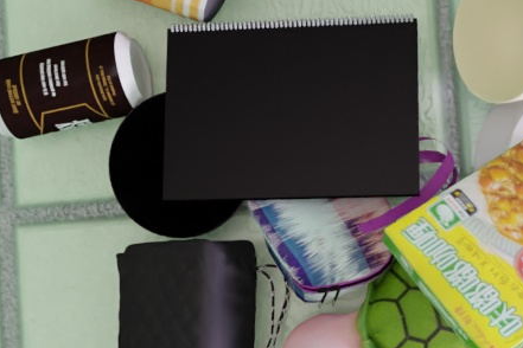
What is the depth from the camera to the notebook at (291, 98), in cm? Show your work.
Edge pixels: (165, 109), (418, 109)
Actual size parallel to the image plane: about 20.5 cm
Size in the image = 418 - 165 = 253 px
Focal length: about 1090 px
Distance from the camera = focal length * actual size / size in the image = 1090 * 20.5 / 253 = 88.3 cm
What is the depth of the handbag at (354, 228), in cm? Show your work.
Edge pixels: (267, 249), (457, 178)
Actual size parallel to the image plane: about 16.8 cm
Size in the image = sqrt((457 - 267)^2 + (249 - 178)^2) = 203 px
Distance from the camera = focal length * actual size / size in the image = 1090 * 16.8 / 203 = 90.2 cm
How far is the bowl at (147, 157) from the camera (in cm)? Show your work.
Edge pixels: (122, 120), (204, 234)
Actual size parallel to the image plane: about 12.1 cm
Size in the image = sqrt((204 - 122)^2 + (234 - 120)^2) = 140 px
Distance from the camera = focal length * actual size / size in the image = 1090 * 12.1 / 140 = 94.2 cm
